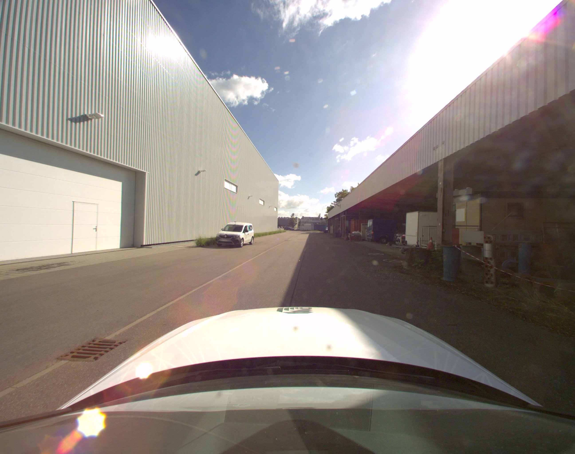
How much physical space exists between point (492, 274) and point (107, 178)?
15.8 metres

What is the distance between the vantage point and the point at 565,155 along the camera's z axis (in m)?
10.0

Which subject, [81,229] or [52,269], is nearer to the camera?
[52,269]

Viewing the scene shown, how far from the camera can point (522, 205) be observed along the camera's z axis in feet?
27.1

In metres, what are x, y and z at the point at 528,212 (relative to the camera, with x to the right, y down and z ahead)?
(9.05, -0.49, 8.22)

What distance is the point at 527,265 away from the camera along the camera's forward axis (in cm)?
568

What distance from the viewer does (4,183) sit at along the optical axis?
23.9ft

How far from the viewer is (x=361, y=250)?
14.4 metres

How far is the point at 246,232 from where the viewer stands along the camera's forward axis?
16522mm

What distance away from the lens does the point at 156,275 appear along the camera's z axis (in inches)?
261

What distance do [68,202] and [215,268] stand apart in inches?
285

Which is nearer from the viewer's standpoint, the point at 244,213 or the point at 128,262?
the point at 128,262

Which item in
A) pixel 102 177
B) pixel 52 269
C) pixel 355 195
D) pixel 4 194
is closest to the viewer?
pixel 52 269

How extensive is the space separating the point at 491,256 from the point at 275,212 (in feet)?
174

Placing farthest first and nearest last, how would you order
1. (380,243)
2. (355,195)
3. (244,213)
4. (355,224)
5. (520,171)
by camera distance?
(244,213) → (355,224) → (355,195) → (380,243) → (520,171)

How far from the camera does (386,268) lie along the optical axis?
7.82 m

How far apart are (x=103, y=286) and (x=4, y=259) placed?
554cm

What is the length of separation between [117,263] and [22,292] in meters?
3.44

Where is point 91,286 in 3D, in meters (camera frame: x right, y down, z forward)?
(-4.93, 1.48, 5.30)

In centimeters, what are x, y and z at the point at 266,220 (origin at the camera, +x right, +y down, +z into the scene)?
(-536, -113, 4661)

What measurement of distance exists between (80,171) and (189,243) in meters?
7.63

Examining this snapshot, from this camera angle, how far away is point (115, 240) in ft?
37.6

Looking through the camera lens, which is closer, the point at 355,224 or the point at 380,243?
the point at 380,243
